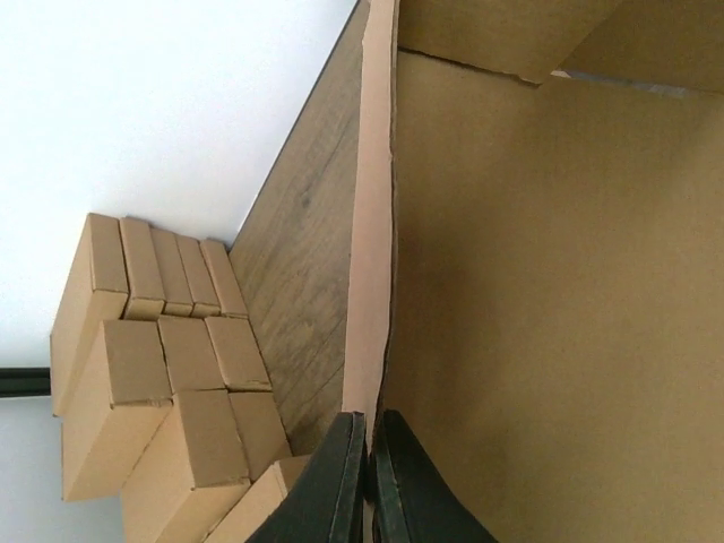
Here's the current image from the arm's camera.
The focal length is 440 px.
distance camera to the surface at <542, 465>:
14.2 cm.
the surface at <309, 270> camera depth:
45.2 cm.
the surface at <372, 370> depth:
8.6 cm.
